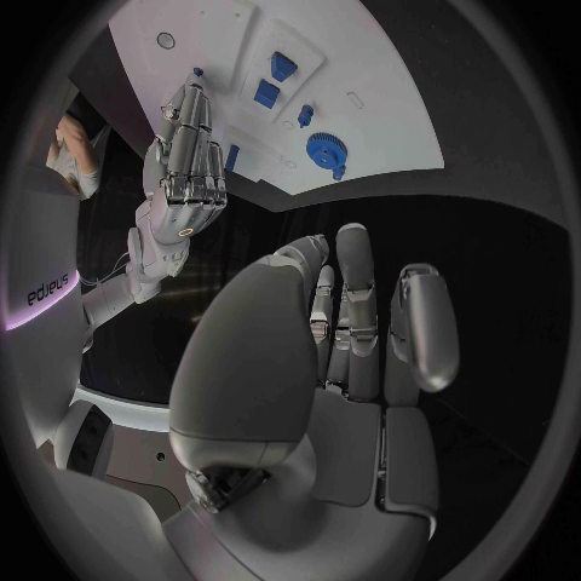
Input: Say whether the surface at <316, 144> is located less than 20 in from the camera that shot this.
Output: yes
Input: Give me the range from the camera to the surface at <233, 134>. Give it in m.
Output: Roughly 0.219 m.
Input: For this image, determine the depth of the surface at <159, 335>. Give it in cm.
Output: Approximately 96.0 cm.
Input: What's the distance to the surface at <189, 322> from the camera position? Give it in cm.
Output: It's about 104.3 cm away.
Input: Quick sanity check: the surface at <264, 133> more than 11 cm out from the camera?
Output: yes
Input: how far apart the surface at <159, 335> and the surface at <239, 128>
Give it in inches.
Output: Roughly 49.5 in in a straight line.
